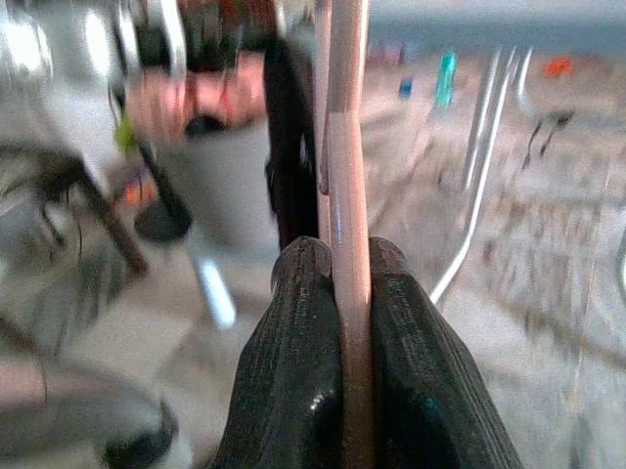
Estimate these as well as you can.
Which is at less depth: the surface at (195, 371) or the surface at (242, 373)?

The surface at (242, 373)

The surface at (391, 449) is how far from the surface at (490, 258)?

115.6 cm

What's the depth to the surface at (113, 223)?

114.0 cm

Is the surface at (494, 347) more remote from the camera than the surface at (490, 258)?

No

Which is the more faraway one, the surface at (394, 213) or the surface at (391, 449)?

The surface at (394, 213)

